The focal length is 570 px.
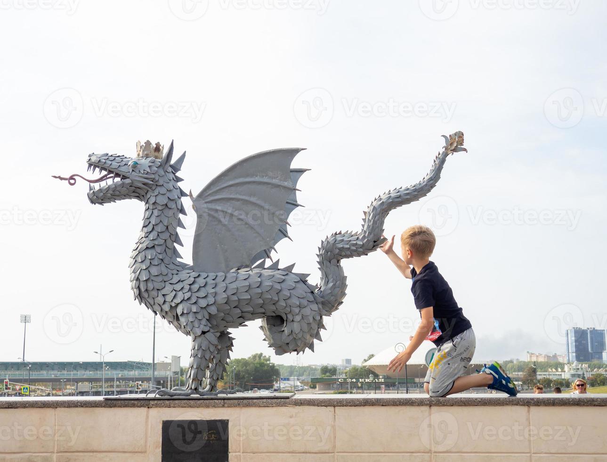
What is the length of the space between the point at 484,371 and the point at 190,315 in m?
2.57

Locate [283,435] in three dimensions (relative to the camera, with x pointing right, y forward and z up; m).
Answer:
(-0.16, 4.48, -1.61)

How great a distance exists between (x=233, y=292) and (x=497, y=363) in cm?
235

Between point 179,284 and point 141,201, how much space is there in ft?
3.32

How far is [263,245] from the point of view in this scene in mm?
5883

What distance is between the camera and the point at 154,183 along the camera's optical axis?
561cm

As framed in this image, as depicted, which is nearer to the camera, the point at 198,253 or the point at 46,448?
the point at 46,448

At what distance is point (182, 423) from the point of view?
4.60 m

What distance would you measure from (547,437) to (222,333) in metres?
2.93

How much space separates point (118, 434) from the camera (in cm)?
462

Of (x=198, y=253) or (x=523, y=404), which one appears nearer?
(x=523, y=404)

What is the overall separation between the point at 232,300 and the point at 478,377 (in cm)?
222

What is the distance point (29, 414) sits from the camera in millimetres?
4754

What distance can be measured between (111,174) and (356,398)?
320 centimetres

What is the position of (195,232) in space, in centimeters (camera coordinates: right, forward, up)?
(-109, 574, -2)

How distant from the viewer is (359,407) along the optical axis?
4426mm

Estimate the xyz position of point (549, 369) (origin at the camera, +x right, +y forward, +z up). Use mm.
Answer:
(29734, 68688, -16743)

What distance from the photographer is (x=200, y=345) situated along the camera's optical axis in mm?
5172

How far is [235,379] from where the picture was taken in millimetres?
39750

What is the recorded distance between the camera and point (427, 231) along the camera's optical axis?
15.5 ft

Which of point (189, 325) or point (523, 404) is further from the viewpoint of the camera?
point (189, 325)
